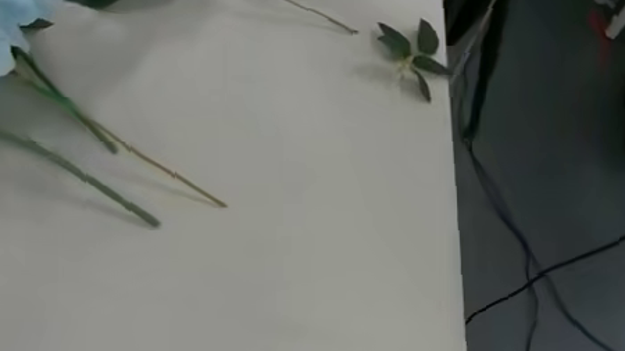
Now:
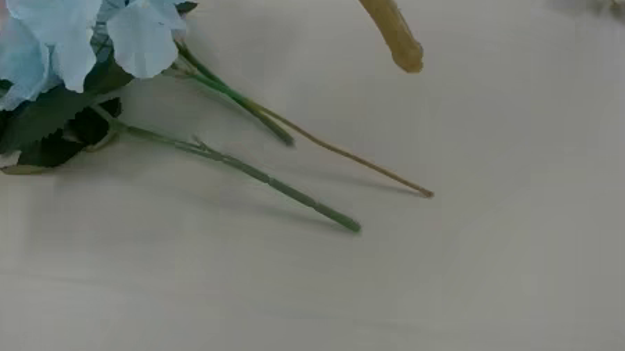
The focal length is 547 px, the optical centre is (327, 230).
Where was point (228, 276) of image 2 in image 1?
[37, 251]
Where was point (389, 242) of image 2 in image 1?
[181, 238]
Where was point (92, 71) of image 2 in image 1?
out of view
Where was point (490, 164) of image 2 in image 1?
[277, 187]
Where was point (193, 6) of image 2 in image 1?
[48, 24]
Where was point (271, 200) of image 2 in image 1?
[87, 195]
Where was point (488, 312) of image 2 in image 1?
[250, 298]
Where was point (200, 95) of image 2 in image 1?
[40, 101]
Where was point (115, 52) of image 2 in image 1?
out of view
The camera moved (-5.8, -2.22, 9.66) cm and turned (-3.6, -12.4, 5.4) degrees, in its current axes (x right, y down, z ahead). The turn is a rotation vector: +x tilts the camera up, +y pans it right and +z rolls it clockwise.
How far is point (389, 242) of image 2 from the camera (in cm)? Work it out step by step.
Same point in image 1: (181, 238)
Lens distortion: small
Corrected for the turn = (181, 238) rotated by (3.6, 12.4, -5.4) degrees = (302, 212)
Disparity in x = 302 - 389 = -87 px
Pixels from centre = 302 - 327 = -25 px
Depth = (focal length * move right - pixels from centre * move ahead) / disparity = (547 * (-5.8) - (-25) * 9.66) / (-87) = (-3172.6 - (-241.5)) / (-87) = -2931.1 / (-87) = 33.7 cm
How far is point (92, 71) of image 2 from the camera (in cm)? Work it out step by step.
Same point in image 1: out of view, so can't triangulate
Depth by eye ~ 30.3 cm
